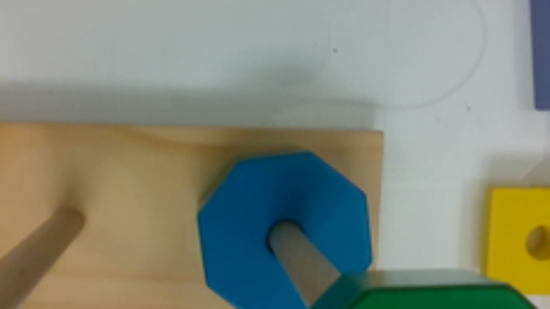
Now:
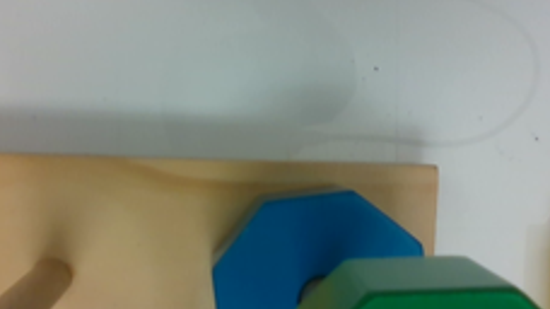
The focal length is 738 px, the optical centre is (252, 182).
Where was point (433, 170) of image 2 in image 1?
[379, 135]
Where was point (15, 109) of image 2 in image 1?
[34, 84]
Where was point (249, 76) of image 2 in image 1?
[229, 55]
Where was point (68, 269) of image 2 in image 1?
[81, 216]
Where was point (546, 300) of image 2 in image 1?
[473, 242]
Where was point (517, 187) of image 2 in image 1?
[452, 148]
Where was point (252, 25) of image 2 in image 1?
[231, 12]
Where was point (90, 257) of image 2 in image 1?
[98, 206]
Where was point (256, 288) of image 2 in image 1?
[233, 230]
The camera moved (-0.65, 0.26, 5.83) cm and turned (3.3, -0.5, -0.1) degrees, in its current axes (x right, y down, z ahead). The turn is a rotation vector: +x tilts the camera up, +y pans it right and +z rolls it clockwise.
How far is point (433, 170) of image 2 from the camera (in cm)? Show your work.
Same point in image 1: (379, 135)
Lens distortion: small
With the camera's turn undone = (379, 135) rotated by (-3.3, 0.5, 0.1) degrees = (385, 178)
Parallax in x = 385 - 433 = -48 px
Pixels from centre = 385 - 252 = 133 px
Depth = (focal length * move right - pixels from centre * move ahead) / parallax = (738 * (-0.65) - 133 * 5.83) / (-48) = (-479.7 - 775.39) / (-48) = -1255.09 / (-48) = 26.1 cm
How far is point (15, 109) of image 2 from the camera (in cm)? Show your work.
Same point in image 1: (34, 84)
Lens distortion: small
With the camera's turn undone = (34, 84) rotated by (-3.3, 0.5, 0.1) degrees = (42, 127)
Parallax in x = 42 - 15 = 27 px
Pixels from centre = 42 - 252 = -210 px
Depth = (focal length * move right - pixels from centre * move ahead) / parallax = (738 * (-0.65) - (-210) * 5.83) / 27 = (-479.7 - (-1224.3)) / 27 = 744.6 / 27 = 27.6 cm
